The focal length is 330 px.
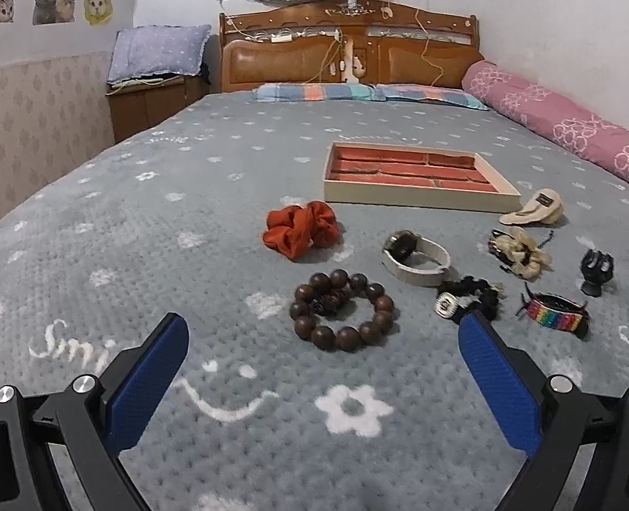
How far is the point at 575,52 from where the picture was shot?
0.886 metres

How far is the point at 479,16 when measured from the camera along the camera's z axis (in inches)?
63.67

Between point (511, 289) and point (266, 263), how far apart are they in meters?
0.278

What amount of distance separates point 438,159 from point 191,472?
2.290 feet

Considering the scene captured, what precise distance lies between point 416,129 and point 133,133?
1.740m

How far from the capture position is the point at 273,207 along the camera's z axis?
484 millimetres

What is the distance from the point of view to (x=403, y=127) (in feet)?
3.329

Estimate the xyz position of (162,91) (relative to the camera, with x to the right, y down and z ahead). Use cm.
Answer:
(-92.1, -95.8, 164.0)

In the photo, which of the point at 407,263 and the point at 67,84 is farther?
the point at 67,84

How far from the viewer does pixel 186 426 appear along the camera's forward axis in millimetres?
189

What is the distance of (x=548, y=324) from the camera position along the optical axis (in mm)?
253

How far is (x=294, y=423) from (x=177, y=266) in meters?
0.229

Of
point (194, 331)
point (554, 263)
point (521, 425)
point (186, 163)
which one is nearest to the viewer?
point (521, 425)

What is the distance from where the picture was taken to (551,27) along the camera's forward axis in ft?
3.231

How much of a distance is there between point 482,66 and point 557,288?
1.877 meters

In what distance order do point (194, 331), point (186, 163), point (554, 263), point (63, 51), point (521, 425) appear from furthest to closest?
point (63, 51) > point (186, 163) > point (554, 263) > point (194, 331) > point (521, 425)

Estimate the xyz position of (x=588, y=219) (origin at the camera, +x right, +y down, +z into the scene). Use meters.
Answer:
(0.501, -0.052, 0.445)

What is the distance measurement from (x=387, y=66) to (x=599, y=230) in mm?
1794

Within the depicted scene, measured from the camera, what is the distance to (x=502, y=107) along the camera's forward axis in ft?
4.428

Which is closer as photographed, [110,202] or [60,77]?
[110,202]

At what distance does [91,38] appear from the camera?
1.307 metres

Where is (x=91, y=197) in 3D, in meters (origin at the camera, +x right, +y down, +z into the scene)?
(-0.427, -0.100, 0.514)

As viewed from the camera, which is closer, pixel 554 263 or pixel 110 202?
pixel 554 263
